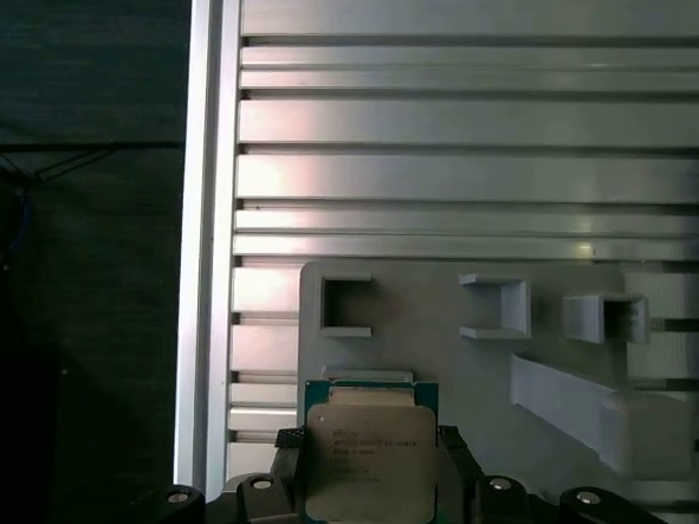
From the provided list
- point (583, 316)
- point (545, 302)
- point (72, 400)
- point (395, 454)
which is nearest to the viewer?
point (395, 454)

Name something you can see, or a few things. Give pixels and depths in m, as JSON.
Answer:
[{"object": "cpu", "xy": [371, 458], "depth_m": 0.152}, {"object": "holder block", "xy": [438, 354], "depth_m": 0.312}]

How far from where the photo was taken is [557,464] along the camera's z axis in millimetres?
306

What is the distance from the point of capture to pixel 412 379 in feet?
1.018

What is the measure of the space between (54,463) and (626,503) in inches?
54.02

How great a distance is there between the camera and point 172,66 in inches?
48.18

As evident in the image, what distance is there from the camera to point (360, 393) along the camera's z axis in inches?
6.49

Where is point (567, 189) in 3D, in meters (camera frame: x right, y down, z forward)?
(0.150, -0.050, 0.325)

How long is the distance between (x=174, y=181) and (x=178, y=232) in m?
0.132

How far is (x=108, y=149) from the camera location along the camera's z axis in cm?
107.0

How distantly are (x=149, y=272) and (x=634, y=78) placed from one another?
111.1 centimetres

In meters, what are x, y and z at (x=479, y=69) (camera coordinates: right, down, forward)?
(0.092, -0.137, 0.333)

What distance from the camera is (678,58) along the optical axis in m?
0.331

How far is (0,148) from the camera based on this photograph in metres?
0.909

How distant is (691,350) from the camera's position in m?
0.316

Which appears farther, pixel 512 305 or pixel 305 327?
pixel 305 327

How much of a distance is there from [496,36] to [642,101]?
11.2 centimetres

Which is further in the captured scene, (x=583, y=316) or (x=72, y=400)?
(x=72, y=400)
